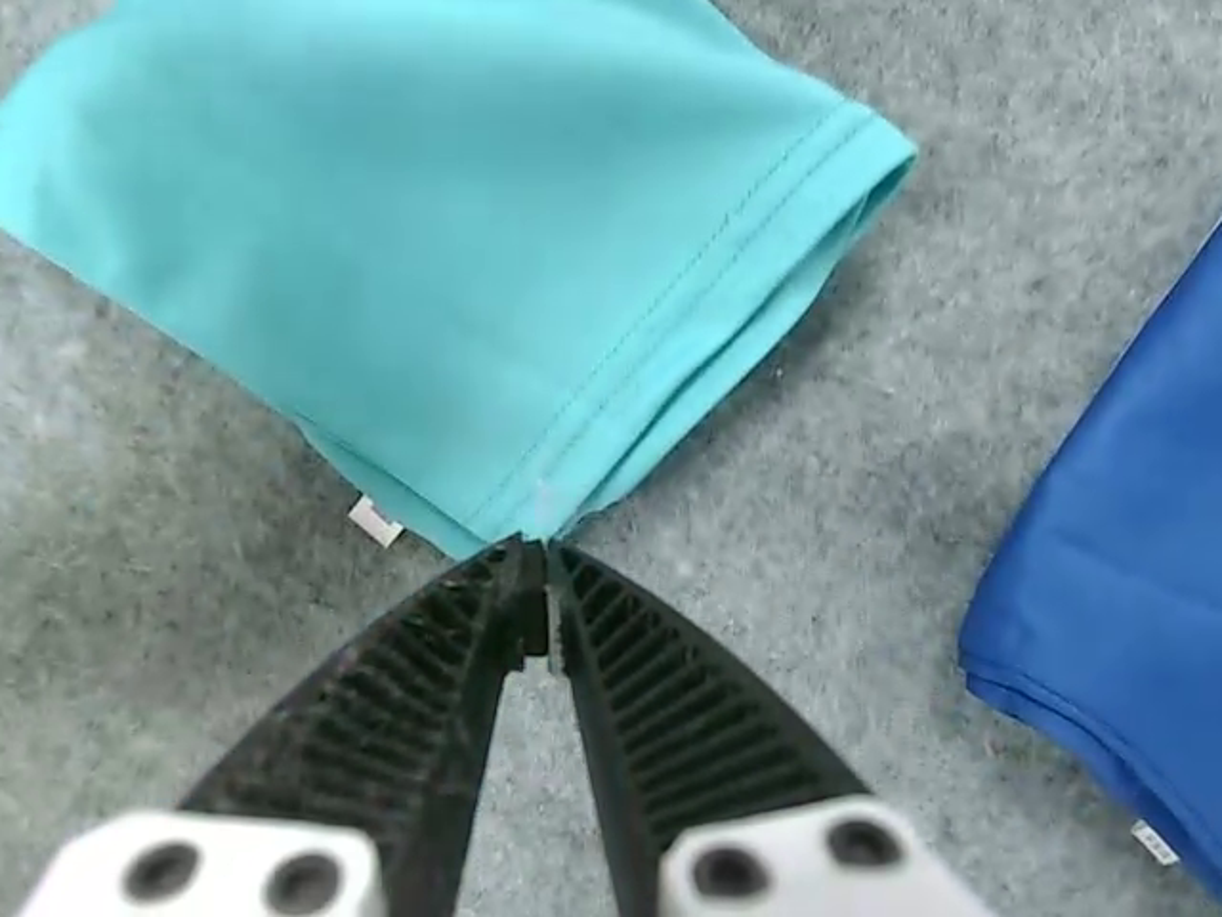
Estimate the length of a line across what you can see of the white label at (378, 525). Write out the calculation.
True size: about 1.5 cm
Edges: (354, 504), (396, 540)
Size in pixels = sqrt((396 - 354)^2 + (540 - 504)^2) = 55 px
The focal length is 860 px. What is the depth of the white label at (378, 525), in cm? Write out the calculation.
Depth = focal length * true size / size in pixels = 860 * 1.5 / 55 = 23.5 cm
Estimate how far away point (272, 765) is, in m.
0.088
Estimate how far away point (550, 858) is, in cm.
24.8
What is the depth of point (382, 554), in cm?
23.7
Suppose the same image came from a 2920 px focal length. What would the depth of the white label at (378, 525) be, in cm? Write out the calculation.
Depth = focal length * true size / size in pixels = 2920 * 1.5 / 55 = 79.6 cm
